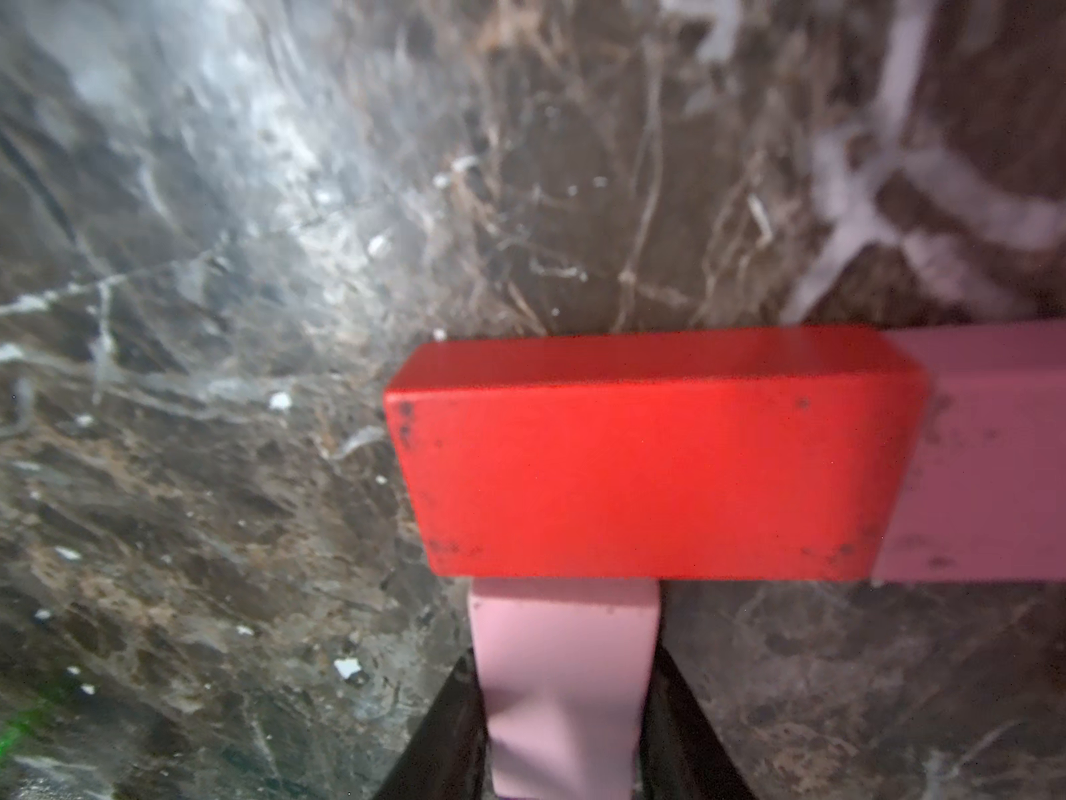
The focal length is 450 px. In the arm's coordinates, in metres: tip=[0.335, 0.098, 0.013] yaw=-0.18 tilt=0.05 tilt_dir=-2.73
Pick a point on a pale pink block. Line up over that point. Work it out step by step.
Pale pink block: pixel (566, 637)
Where the gripper would land: (563, 667)
Error right in the picture ≈ 0.001 m
Error up in the picture ≈ 0.028 m
Picture right, in the arm's axes = (cos(yaw), sin(yaw)) = (cos(-0.18), sin(-0.18)) = (0.984, -0.179)
Picture up, in the arm's axes = (-sin(yaw), cos(yaw)) = (0.179, 0.984)
Move = error right × picture right + error up × picture up = 0.001 × (0.984, -0.179) + 0.028 × (0.179, 0.984) = (0.006, 0.027) m
Target = tip + move = (0.335, 0.098) + (0.006, 0.027) = (0.341, 0.125) m
Distance to move = √(0.006² + 0.027²) = 0.028 m
Already lined up (within 0.02 m)? 0.028 ≥ 0.02, so no
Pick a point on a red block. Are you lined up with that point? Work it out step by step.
Red block: pixel (653, 451)
Where the gripper would land: (563, 667)
Error right in the picture ≈ 0.011 m
Error up in the picture ≈ 0.061 m
Picture right, in the arm's axes = (cos(yaw), sin(yaw)) = (cos(-0.18), sin(-0.18)) = (0.984, -0.179)
Picture up, in the arm's axes = (-sin(yaw), cos(yaw)) = (0.179, 0.984)
Move = error right × picture right + error up × picture up = 0.011 × (0.984, -0.179) + 0.061 × (0.179, 0.984) = (0.022, 0.058) m
Target = tip + move = (0.335, 0.098) + (0.022, 0.058) = (0.357, 0.156) m
Distance to move = √(0.022² + 0.058²) = 0.062 m
Lined up (within 0.02 m)? 0.062 ≥ 0.02, so no
